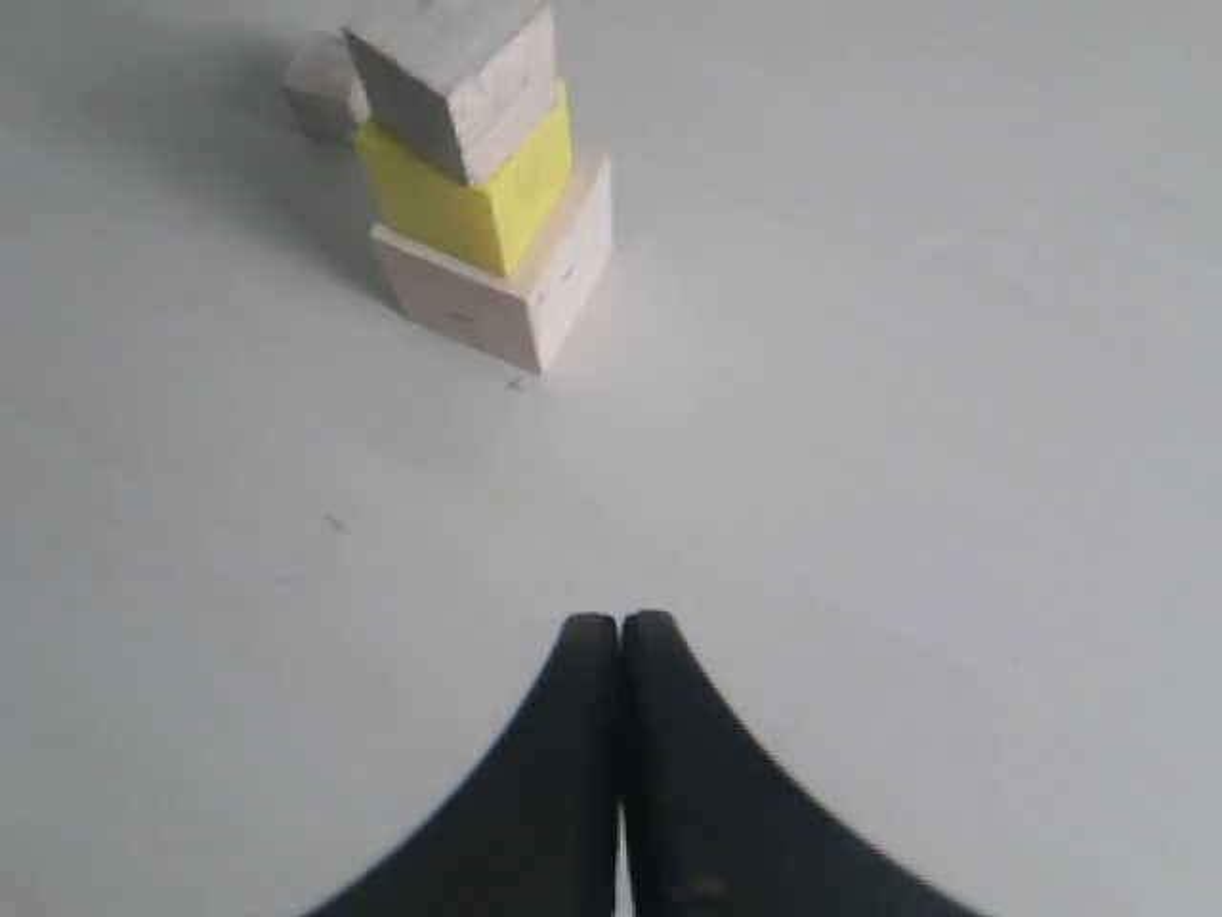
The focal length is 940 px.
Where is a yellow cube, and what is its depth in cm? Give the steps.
Location: (485, 224)
Edge pixels: (379, 207), (568, 175)
Apparent span = sqrt((568 - 379)**2 + (207 - 175)**2) = 192 px
Physical span ~ 8.1 cm
Distance from the camera = focal length * physical span / apparent span = 940 * 8.1 / 192 = 39.7 cm
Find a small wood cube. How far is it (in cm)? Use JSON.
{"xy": [516, 316], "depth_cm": 41.9}
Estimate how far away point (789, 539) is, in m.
0.436
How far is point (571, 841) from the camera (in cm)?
6.9
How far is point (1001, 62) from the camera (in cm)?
52.7
